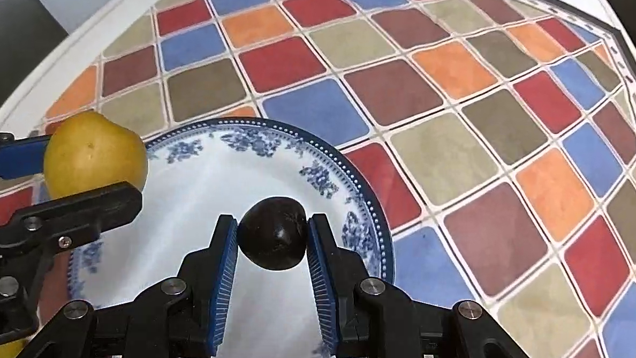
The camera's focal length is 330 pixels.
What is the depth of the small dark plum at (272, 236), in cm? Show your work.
Real size ~ 2.7 cm
Endpoints: (272, 197), (272, 270)
Size in pixels = 270 - 197 = 73 px
Distance = focal length * real size / size in pixels = 330 * 2.7 / 73 = 12.2 cm
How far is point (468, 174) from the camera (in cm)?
20.8
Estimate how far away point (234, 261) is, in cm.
10.8
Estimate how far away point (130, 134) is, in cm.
13.6
